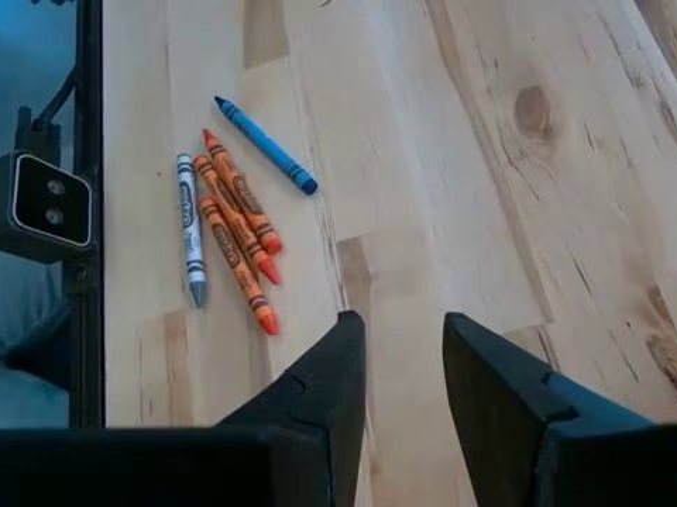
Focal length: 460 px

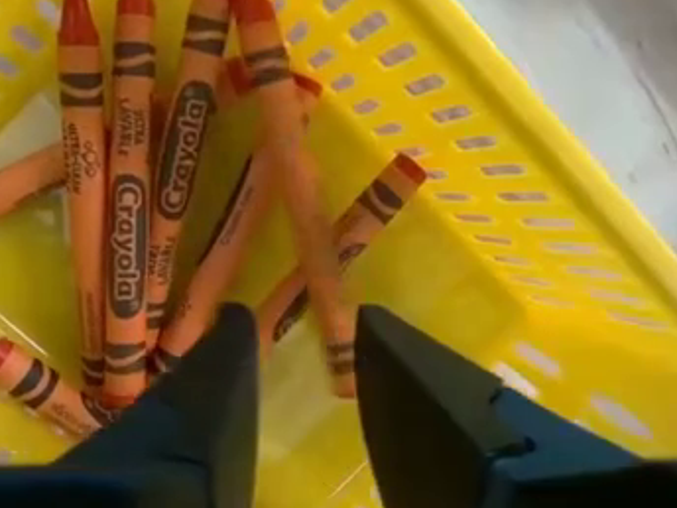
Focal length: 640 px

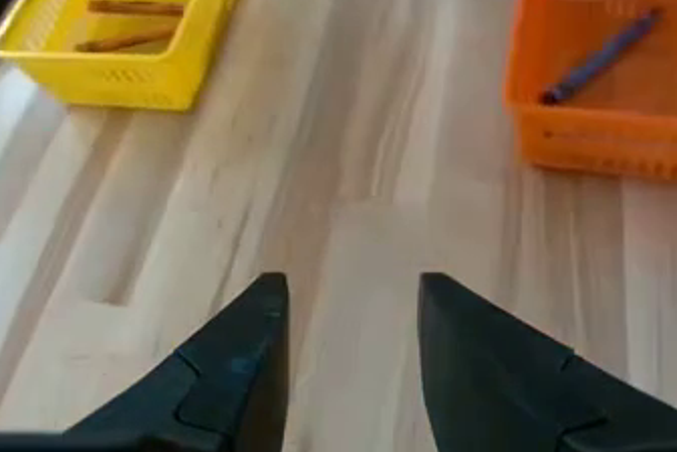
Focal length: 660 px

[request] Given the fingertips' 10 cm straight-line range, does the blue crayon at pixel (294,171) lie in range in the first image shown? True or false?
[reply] false
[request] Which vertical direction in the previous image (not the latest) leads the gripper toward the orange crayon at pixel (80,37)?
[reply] up
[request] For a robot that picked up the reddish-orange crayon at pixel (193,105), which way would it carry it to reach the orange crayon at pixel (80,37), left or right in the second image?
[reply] left
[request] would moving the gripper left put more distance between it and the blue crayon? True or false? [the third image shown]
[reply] true
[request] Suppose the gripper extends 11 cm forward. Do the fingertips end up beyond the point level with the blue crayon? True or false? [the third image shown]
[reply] false
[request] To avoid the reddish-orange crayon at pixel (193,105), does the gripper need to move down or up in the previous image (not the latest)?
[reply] down
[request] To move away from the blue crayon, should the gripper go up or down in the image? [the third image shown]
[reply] down
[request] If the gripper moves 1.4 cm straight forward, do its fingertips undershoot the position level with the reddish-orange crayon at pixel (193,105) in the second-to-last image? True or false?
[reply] true
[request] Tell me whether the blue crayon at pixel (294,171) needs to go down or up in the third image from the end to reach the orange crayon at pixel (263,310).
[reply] down
